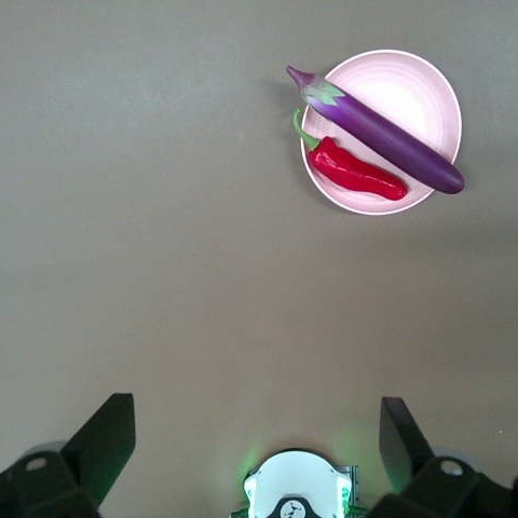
If someone blew on the long purple eggplant from the side facing the middle of the photo, which way would it drift in the image, right or left?
right

Scanning this image left to right, as in English, would you reach the long purple eggplant after or before the centre?
after

